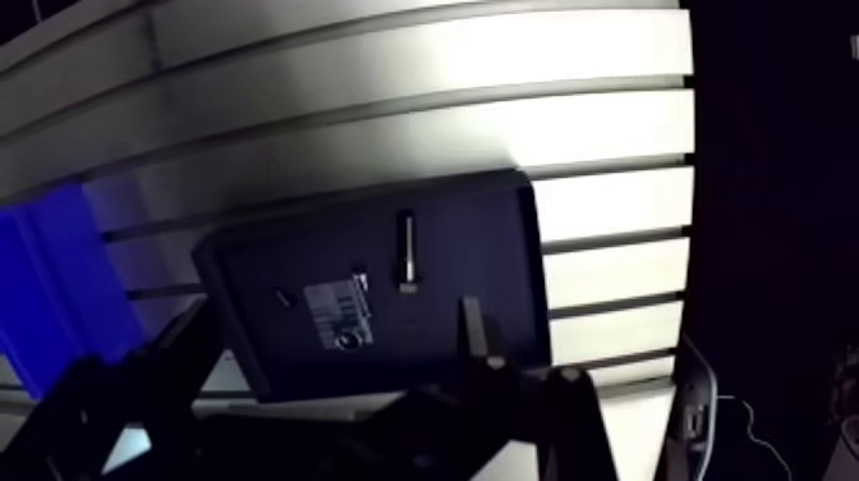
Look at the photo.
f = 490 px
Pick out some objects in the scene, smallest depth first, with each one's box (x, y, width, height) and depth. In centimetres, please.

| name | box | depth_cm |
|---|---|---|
| blue plastic bin | [0, 184, 146, 214] | 26.0 |
| black tray | [194, 170, 357, 232] | 30.2 |

